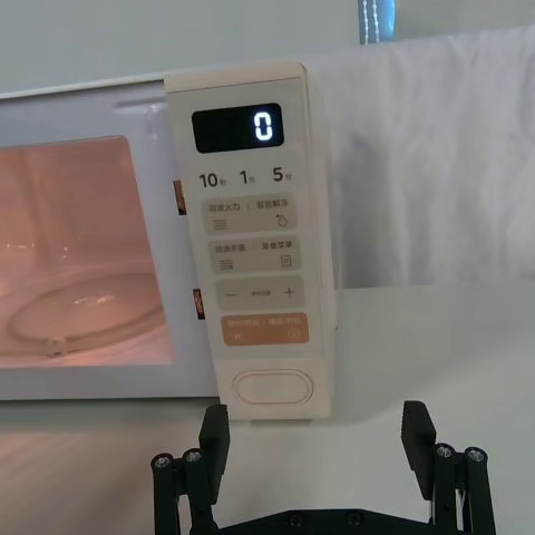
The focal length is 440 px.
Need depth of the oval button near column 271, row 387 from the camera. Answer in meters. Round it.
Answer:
0.31
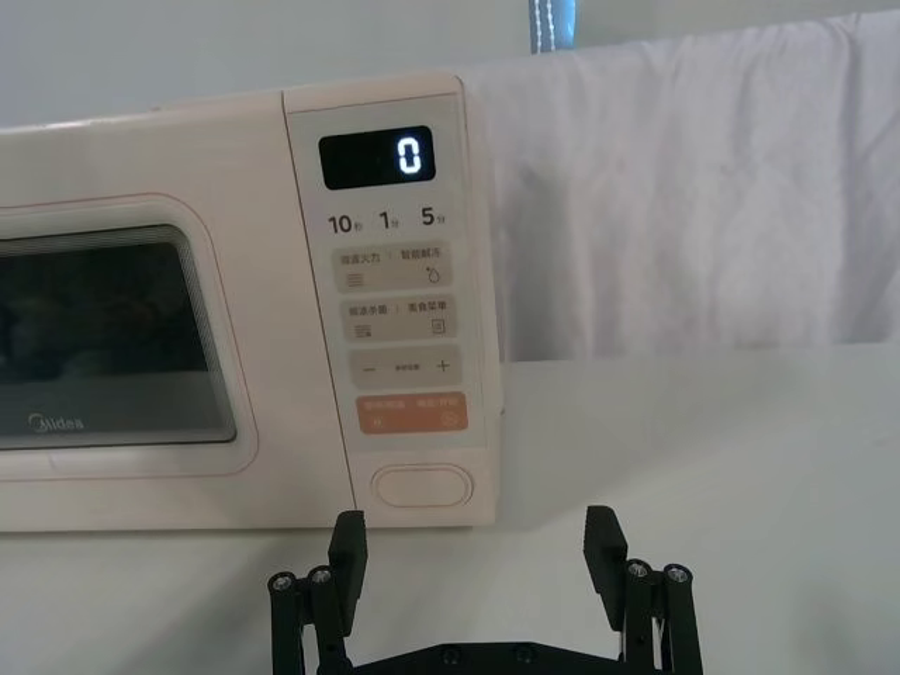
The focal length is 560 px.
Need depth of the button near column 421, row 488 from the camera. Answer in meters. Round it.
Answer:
0.31
